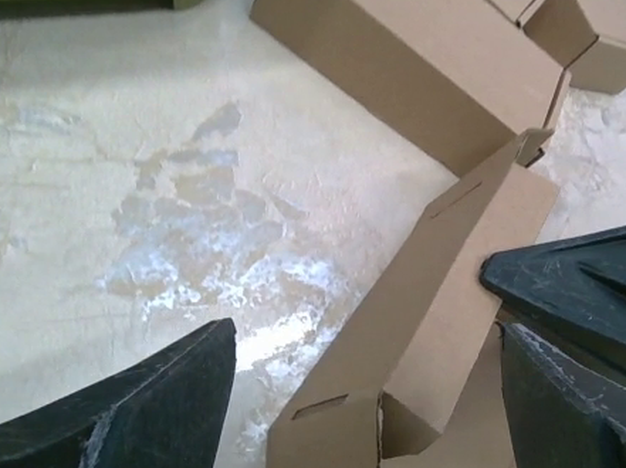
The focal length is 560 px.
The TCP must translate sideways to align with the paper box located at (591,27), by sixteen centimetres right.
